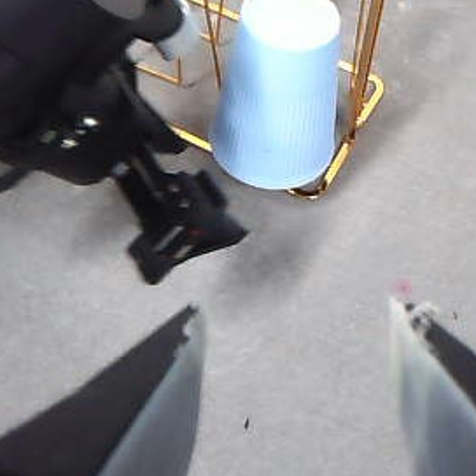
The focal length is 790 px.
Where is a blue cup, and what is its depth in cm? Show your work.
Pixel: (273, 118)
Opposite edges: (226, 73), (337, 100)
Size in pixels = √((337 − 226)² + (100 − 73)²) = 114 px
Actual size ≈ 6.6 cm
Distance = focal length × actual size ÷ size in pixels = 790 × 6.6 ÷ 114 = 45.7 cm
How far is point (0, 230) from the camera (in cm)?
50.5
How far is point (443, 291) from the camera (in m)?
0.513
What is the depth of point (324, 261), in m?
0.517
